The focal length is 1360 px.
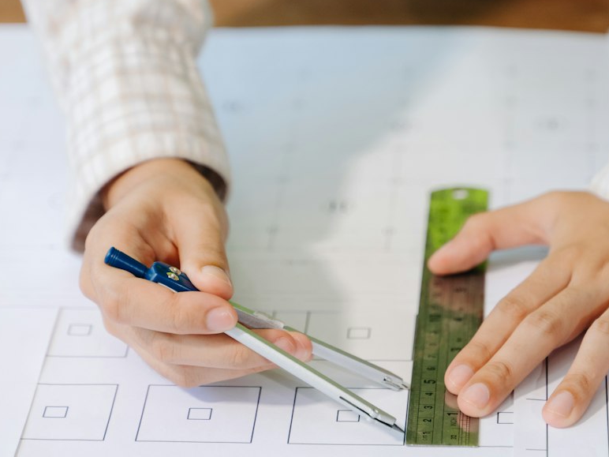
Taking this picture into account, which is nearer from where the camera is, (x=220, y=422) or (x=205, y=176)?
(x=220, y=422)

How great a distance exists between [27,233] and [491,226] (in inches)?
12.1

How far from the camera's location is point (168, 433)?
731 mm

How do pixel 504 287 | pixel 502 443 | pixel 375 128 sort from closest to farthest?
pixel 502 443, pixel 504 287, pixel 375 128

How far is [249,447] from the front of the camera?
716 millimetres

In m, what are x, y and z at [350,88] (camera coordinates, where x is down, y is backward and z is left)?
(-0.11, -1.05, -0.04)

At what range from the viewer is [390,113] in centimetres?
101

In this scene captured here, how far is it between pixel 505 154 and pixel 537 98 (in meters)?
0.08

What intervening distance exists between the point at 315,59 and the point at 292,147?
126mm

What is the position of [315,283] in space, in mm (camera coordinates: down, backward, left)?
(34, -845, -7)

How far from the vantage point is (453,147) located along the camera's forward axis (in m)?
0.97

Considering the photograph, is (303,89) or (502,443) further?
(303,89)

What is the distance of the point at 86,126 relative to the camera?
0.90 m

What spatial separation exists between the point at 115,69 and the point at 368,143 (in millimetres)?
193

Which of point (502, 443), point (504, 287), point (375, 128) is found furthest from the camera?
point (375, 128)

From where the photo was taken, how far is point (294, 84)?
1.06 metres

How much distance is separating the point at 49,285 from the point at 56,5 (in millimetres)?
215

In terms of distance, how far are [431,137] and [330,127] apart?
0.25ft

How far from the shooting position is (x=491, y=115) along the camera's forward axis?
997 mm

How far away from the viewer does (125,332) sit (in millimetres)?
776

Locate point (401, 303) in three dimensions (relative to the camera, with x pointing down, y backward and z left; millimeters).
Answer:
(45, -821, -59)

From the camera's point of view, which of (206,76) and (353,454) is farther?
(206,76)

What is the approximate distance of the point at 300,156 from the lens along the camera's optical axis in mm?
974
